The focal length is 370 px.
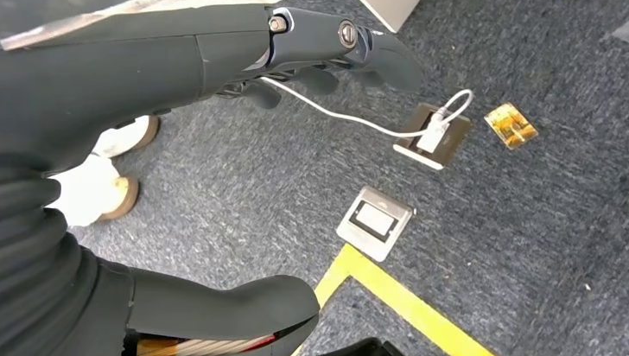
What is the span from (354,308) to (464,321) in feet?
0.586

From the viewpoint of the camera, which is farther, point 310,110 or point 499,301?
point 310,110

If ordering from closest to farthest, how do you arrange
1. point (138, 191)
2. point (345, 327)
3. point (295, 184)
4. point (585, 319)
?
point (585, 319)
point (345, 327)
point (295, 184)
point (138, 191)

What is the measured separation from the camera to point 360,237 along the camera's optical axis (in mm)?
707

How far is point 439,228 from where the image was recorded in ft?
2.149

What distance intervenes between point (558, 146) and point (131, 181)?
39.17 inches

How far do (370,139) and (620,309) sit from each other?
0.482 m

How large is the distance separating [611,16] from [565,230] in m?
0.431

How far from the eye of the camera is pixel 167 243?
89.8cm

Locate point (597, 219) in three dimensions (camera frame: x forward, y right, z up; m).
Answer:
(0.568, 0.431, -0.064)

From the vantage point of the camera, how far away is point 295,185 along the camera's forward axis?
814 mm

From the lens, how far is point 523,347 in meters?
0.541

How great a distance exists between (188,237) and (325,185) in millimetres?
353

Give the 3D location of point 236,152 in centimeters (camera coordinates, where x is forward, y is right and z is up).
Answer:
(92.2, -19.4, 6.4)

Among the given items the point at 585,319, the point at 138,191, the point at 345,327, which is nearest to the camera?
the point at 585,319

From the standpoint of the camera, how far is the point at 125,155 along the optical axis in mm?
1108

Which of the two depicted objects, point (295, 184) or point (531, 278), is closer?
point (531, 278)

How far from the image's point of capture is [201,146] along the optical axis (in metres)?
0.983

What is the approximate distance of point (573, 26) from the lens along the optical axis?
2.324ft

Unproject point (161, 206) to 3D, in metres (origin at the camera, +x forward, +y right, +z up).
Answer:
(0.954, -0.394, -0.074)

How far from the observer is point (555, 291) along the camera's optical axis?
55.3 centimetres

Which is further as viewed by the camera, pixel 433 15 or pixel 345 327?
pixel 433 15

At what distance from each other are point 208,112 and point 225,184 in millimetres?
249
